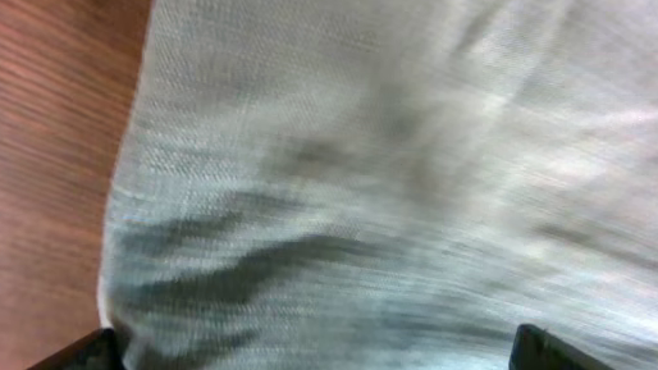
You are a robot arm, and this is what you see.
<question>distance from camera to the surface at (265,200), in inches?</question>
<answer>4.3 inches.</answer>
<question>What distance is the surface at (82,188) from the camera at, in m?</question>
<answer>0.105 meters.</answer>
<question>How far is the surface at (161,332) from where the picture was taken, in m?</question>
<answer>0.102 meters.</answer>
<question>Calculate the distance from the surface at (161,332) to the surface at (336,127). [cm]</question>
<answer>7.0 centimeters.</answer>
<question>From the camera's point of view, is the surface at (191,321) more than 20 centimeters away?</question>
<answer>No.</answer>
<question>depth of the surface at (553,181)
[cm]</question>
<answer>14.5 centimeters.</answer>
